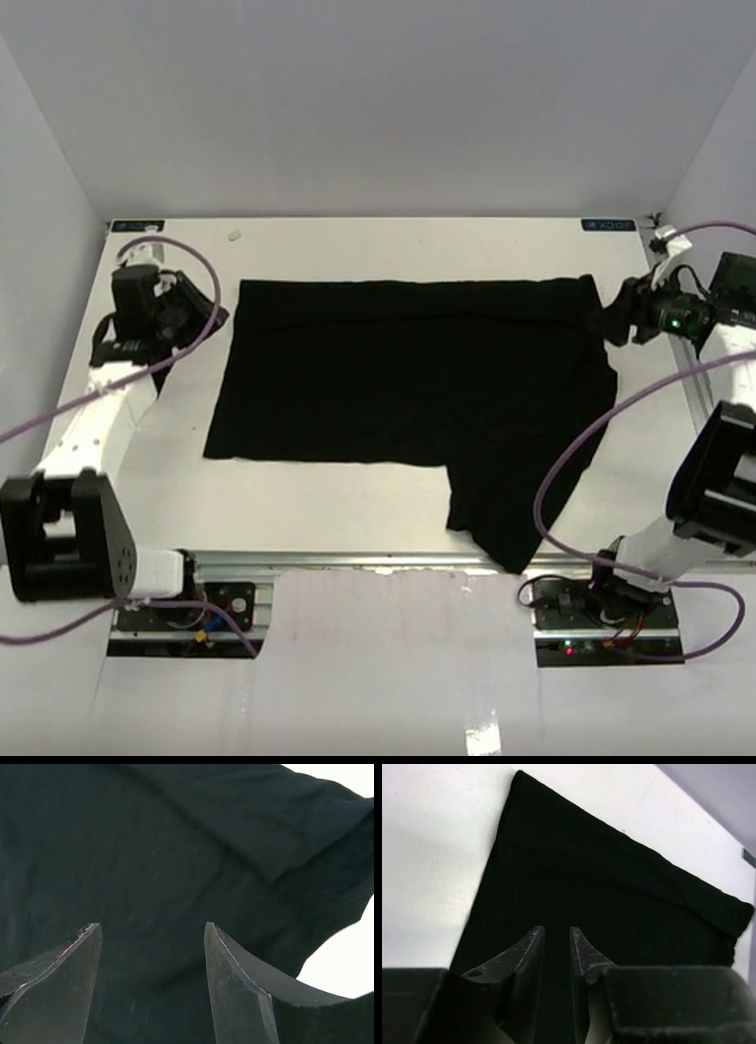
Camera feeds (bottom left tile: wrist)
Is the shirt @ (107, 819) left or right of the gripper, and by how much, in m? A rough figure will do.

0.06 m to the left

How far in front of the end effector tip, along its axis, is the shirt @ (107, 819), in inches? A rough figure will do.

around 8 in

